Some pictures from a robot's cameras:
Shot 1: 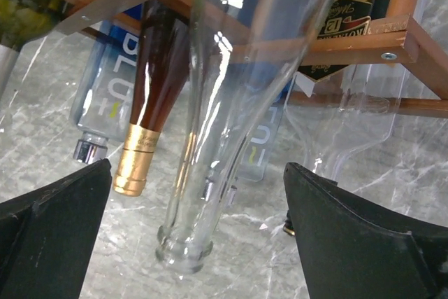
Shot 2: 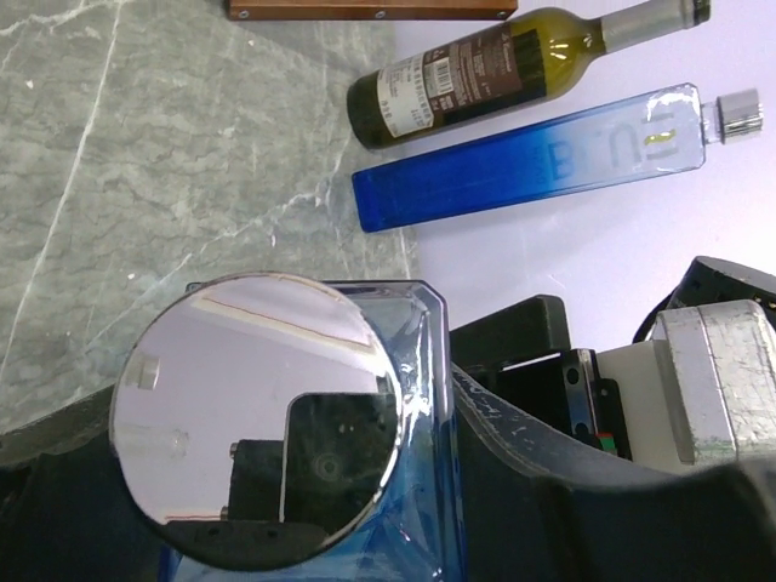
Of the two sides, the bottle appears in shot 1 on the left.
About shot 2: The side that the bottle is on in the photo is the right.
